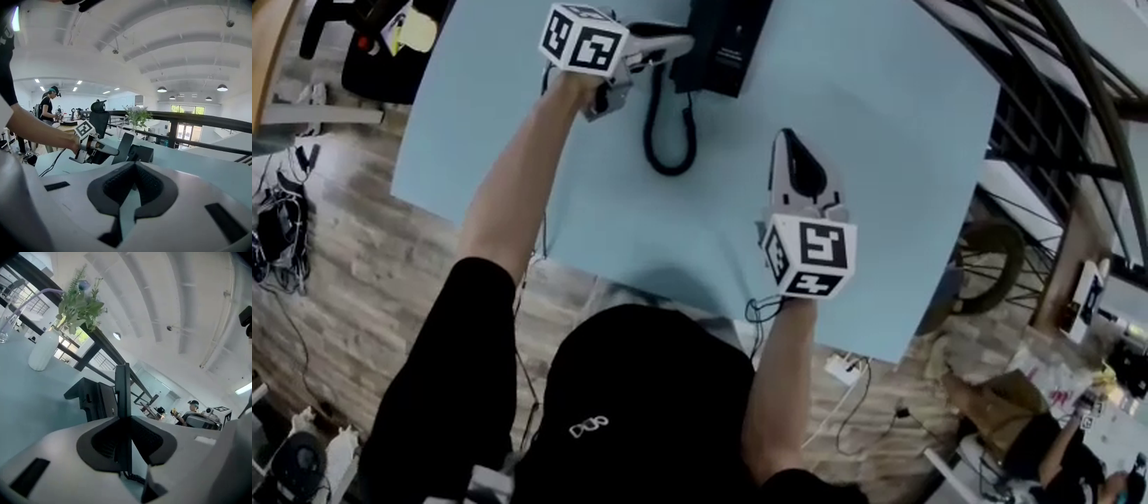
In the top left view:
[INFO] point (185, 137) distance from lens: 568cm
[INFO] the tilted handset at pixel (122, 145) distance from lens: 29cm
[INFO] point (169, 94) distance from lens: 530cm
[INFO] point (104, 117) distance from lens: 94cm
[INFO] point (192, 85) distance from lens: 375cm
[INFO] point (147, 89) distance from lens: 521cm
